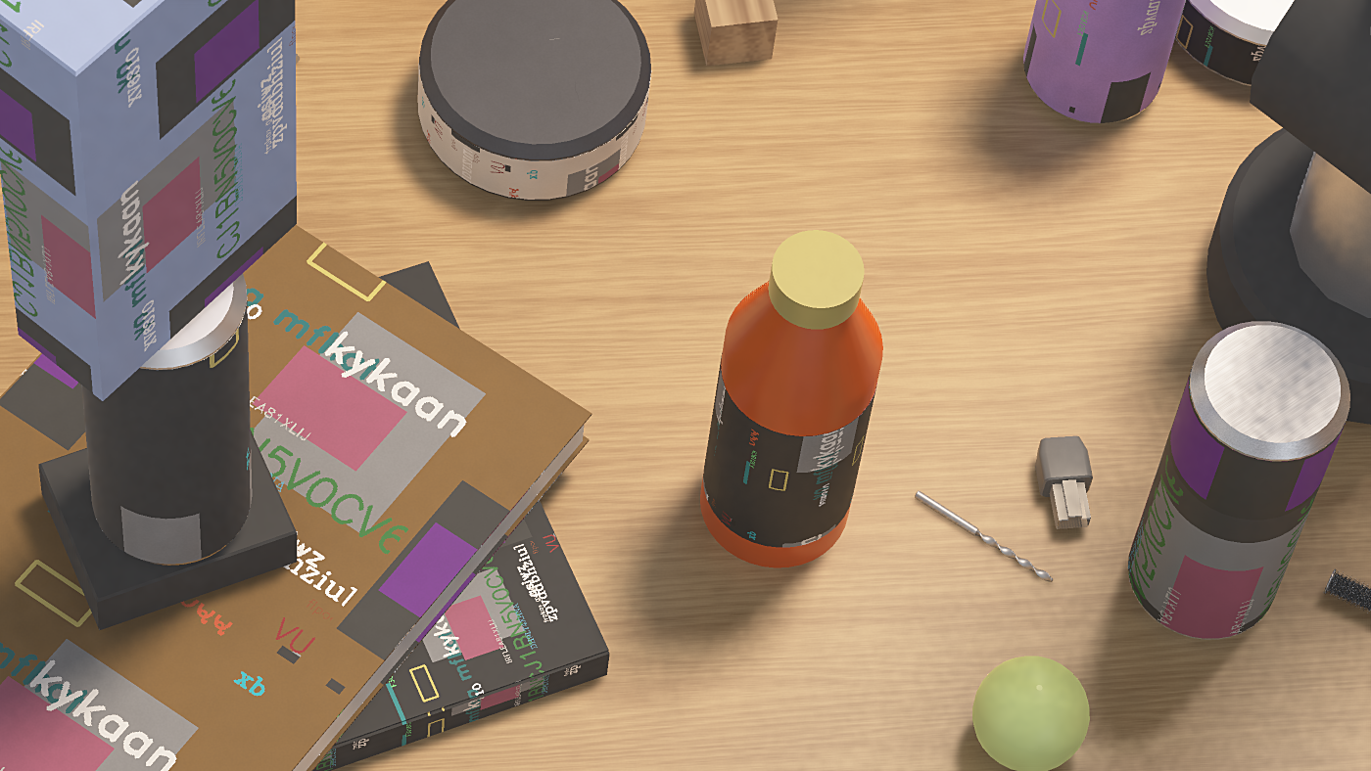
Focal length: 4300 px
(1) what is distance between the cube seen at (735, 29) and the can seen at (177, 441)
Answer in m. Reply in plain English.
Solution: A string stretched from the cube seen at (735, 29) to the can seen at (177, 441) would measure 0.34 meters.
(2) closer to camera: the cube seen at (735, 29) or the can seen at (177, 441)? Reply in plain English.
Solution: Between the can seen at (177, 441) and the cube seen at (735, 29), the nearer to the camera turns out to be the can.
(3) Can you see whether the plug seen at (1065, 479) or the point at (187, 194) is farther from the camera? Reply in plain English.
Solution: Given the plug seen at (1065, 479) and the point at (187, 194), the farther one from the lens is the plug seen at (1065, 479).
